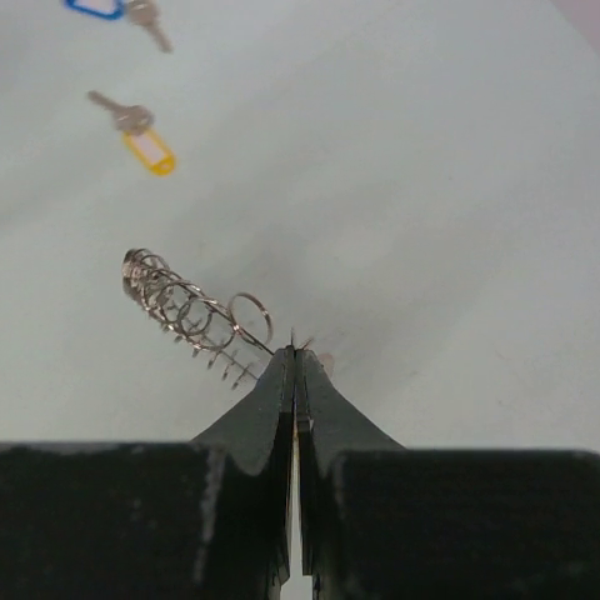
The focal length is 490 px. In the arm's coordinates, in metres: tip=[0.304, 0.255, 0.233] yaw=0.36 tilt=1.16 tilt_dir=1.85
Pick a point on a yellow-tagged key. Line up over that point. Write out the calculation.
Yellow-tagged key: at (148, 146)
Going straight down, the gripper lands at: (244, 404)
Error right in the picture ≈ -0.081 m
Error up in the picture ≈ 0.195 m
Picture right, in the arm's axes = (cos(yaw), sin(yaw)) = (cos(0.36), sin(0.36)) = (0.936, 0.352)
Picture up, in the arm's axes = (-sin(yaw), cos(yaw)) = (-0.352, 0.936)
Move = error right * picture right + error up * picture up = -0.081 * (0.936, 0.352) + 0.195 * (-0.352, 0.936) = (-0.144, 0.154) m
Target = tip + move = (0.304, 0.255) + (-0.144, 0.154) = (0.160, 0.409) m
Length of the move = sqrt((-0.144)^2 + 0.154^2) = 0.211 m
Lined up before moving (within 0.02 m)? 0.211 >= 0.02, so no
